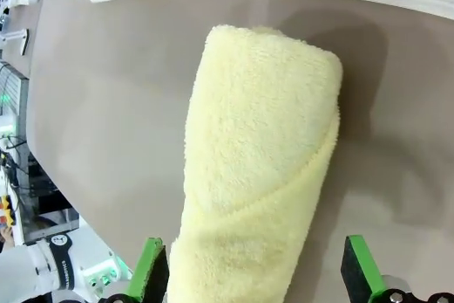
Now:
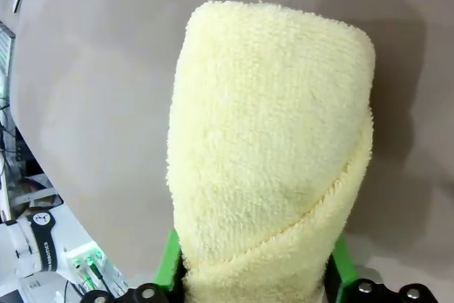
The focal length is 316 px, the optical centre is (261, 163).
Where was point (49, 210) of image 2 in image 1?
[66, 233]
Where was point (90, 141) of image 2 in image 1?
[103, 157]
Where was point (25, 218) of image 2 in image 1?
[44, 240]
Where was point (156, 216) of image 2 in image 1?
[160, 210]
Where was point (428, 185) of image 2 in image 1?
[354, 147]
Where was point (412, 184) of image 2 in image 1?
[342, 149]
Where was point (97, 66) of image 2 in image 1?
[107, 94]
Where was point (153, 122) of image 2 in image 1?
[155, 133]
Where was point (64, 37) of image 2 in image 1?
[77, 73]
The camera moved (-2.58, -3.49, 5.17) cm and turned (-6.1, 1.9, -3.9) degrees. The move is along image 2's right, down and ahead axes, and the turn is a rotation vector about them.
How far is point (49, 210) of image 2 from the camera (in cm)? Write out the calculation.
Same point in image 1: (66, 233)
Lens distortion: too large to triangulate
Depth by eye ≈ 53.5 cm
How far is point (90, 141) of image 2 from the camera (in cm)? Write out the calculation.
Same point in image 1: (103, 157)
Lens distortion: too large to triangulate
Depth by eye ≈ 29.1 cm
